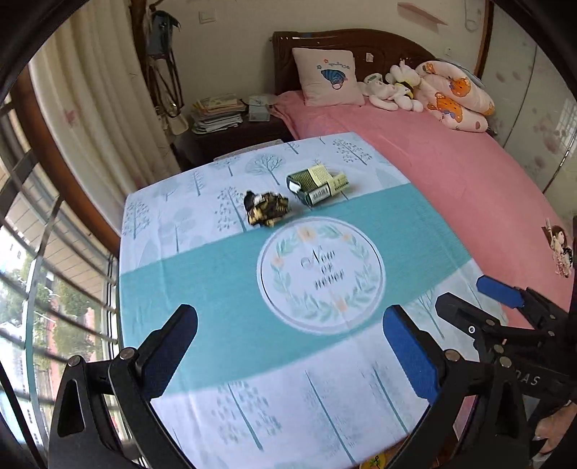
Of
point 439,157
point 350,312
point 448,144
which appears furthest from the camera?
point 448,144

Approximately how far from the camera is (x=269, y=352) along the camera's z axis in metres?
0.270

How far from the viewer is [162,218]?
40.1 cm

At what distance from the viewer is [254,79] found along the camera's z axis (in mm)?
1060

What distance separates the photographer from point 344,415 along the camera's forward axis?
0.217 meters

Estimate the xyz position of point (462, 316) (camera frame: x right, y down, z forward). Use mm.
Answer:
(115, 48, 106)

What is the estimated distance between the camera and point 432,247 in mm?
356

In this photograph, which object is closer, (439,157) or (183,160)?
(439,157)

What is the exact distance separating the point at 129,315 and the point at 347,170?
529 millimetres

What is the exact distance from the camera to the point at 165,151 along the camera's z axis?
28.38 inches

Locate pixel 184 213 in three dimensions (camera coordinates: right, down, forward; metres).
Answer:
(-0.204, -0.062, 0.407)

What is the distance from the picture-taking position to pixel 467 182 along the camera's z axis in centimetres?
70.7

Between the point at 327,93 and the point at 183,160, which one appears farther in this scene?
the point at 183,160

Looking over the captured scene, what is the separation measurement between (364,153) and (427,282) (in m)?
0.360

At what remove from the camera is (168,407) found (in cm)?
21.5

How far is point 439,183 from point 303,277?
712mm

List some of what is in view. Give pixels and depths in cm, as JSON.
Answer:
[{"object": "crumpled dark-and-gold wrapper", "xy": [266, 208], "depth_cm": 34.5}, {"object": "pink bed", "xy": [469, 188], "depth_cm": 68.4}, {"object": "desk", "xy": [202, 289], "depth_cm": 32.1}, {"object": "pillow", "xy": [330, 78], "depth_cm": 91.5}]

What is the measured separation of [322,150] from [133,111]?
601 mm
